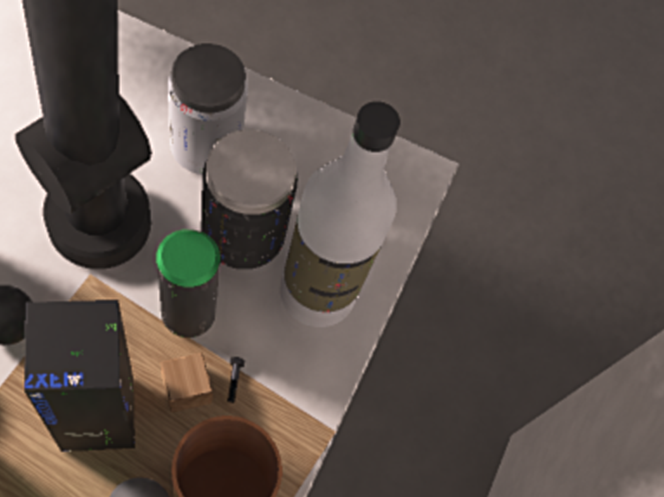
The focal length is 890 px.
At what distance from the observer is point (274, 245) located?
2.814 feet

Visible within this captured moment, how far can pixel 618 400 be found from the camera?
3.717 ft

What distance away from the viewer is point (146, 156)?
763mm

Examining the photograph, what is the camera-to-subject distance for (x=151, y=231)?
35.06 inches

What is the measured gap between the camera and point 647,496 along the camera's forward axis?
90.3 cm

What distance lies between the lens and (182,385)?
0.785m

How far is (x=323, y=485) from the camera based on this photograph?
4.894 feet

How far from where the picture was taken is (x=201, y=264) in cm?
73.6
